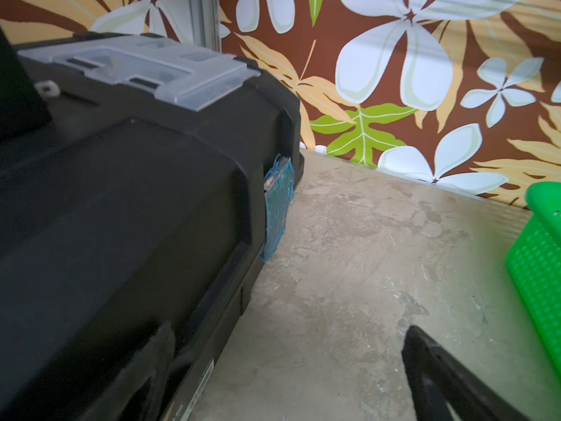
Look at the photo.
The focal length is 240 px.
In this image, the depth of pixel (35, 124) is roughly 8.7 cm.
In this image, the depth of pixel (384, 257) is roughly 29.9 cm.
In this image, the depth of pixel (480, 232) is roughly 34.9 cm.
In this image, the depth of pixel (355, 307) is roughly 25.1 cm.
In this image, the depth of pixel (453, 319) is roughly 25.0 cm.
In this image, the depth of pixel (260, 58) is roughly 42.7 cm.
